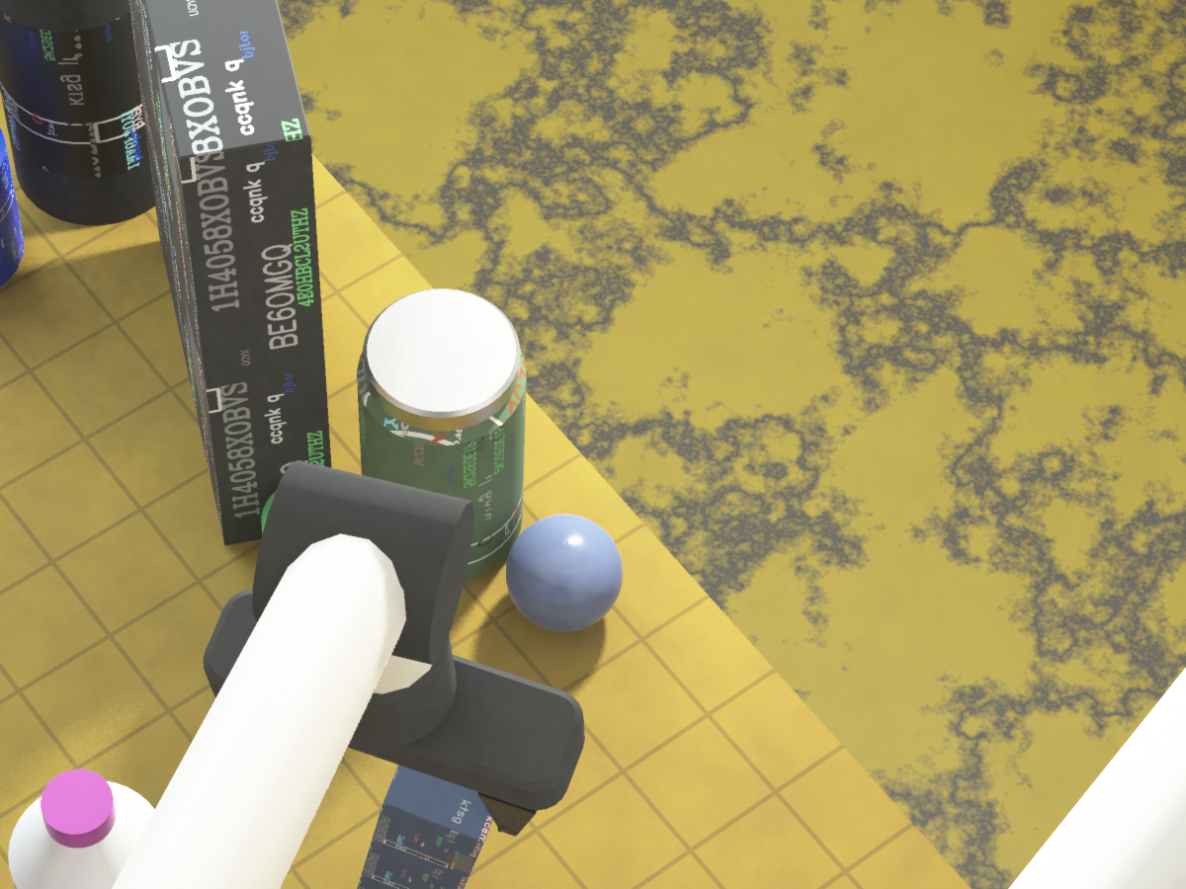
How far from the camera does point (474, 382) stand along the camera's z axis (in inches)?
58.11

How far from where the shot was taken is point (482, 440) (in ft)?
4.88

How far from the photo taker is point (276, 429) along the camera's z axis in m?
1.52

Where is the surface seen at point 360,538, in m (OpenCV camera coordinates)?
(-0.075, 0.030, 1.049)

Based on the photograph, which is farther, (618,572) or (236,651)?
(618,572)

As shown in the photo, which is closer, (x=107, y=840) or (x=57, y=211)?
(x=107, y=840)

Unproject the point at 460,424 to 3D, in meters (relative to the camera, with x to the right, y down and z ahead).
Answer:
(-0.060, -0.009, 1.474)

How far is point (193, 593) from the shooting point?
1582mm

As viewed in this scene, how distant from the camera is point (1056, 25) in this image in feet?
8.95

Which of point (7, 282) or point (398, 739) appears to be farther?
point (7, 282)

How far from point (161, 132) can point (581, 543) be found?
0.28m

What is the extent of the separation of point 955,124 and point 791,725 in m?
1.20

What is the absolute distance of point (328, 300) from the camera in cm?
167.9

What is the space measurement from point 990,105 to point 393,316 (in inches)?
50.16

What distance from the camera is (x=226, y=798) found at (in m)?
0.93

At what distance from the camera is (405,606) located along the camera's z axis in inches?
41.29

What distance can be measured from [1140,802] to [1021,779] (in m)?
1.24
